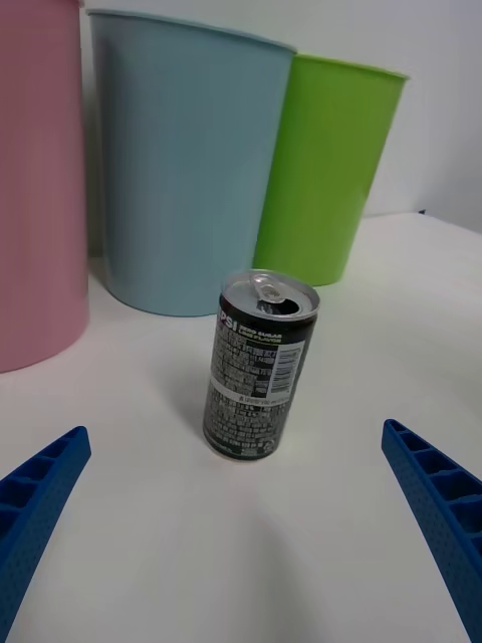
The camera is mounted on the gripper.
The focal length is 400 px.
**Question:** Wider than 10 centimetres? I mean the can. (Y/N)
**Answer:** N

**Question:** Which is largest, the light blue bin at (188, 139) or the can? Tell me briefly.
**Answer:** The light blue bin is the larger one.

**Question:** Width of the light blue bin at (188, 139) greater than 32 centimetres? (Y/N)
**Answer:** N

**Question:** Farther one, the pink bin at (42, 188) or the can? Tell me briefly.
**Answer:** My answer is the pink bin.

